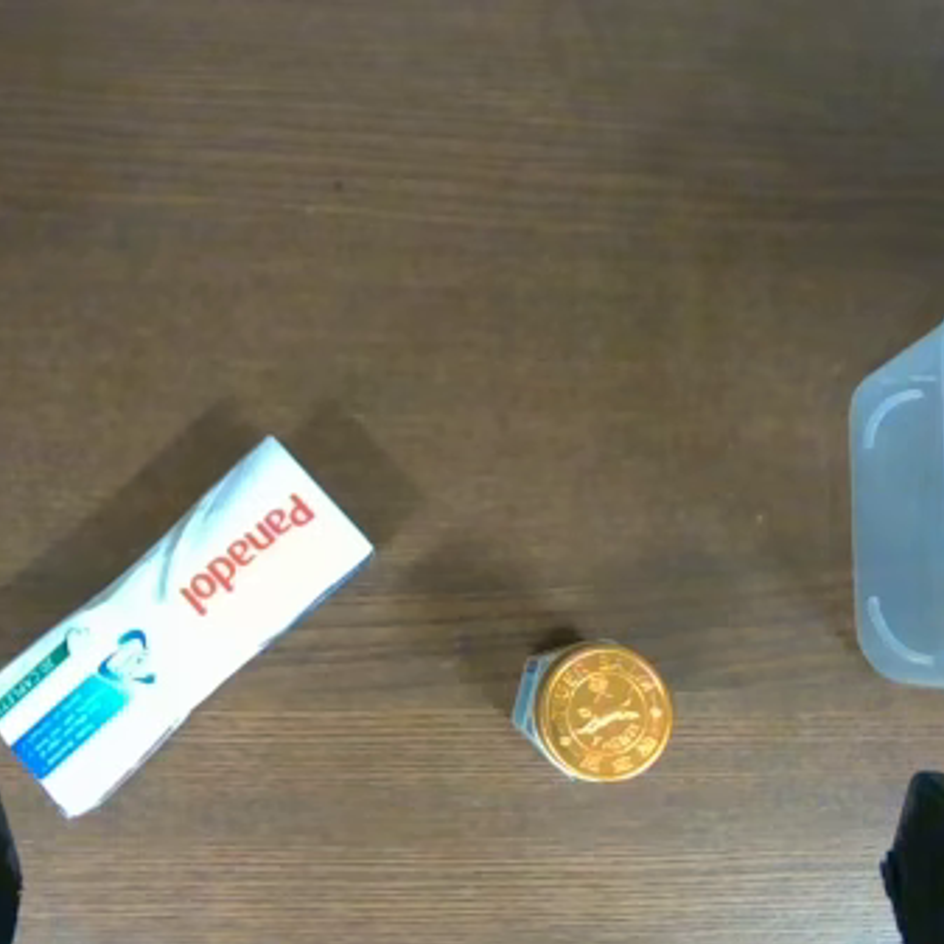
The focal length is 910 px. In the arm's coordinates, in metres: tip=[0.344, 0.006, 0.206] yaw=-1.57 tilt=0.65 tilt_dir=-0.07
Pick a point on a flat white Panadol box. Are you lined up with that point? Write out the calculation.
Flat white Panadol box: pixel (172, 623)
Where the gripper would land if lowered straight down: (424, 727)
Error right in the picture ~ -0.077 m
Error up in the picture ~ 0.033 m
Picture right, in the arm's axes = (cos(yaw), sin(yaw)) = (cos(-1.57), sin(-1.57)) = (0.001, -1.000)
Picture up, in the arm's axes = (-sin(yaw), cos(yaw)) = (1.000, 0.001)
Move = error right * picture right + error up * picture up = -0.077 * (0.001, -1.000) + 0.033 * (1.000, 0.001) = (0.033, 0.077) m
New position = tip + move = (0.344, 0.006) + (0.033, 0.077) = (0.377, 0.083) m
Length of the move = sqrt(0.033**2 + 0.077**2) = 0.084 m
Lined up (within 0.02 m)? 0.084 >= 0.02, so no
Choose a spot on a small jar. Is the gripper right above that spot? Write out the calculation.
Small jar: pixel (598, 710)
Where the gripper would land if lowered straight down: (424, 727)
Error right in the picture ~ 0.049 m
Error up in the picture ~ 0.008 m
Picture right, in the arm's axes = (cos(yaw), sin(yaw)) = (cos(-1.57), sin(-1.57)) = (0.001, -1.000)
Picture up, in the arm's axes = (-sin(yaw), cos(yaw)) = (1.000, 0.001)
Move = error right * picture right + error up * picture up = 0.049 * (0.001, -1.000) + 0.008 * (1.000, 0.001) = (0.008, -0.049) m
New position = tip + move = (0.344, 0.006) + (0.008, -0.049) = (0.352, -0.043) m
Length of the move = sqrt(0.008**2 + (-0.049)**2) = 0.050 m
Lined up (within 0.02 m)? 0.050 >= 0.02, so no
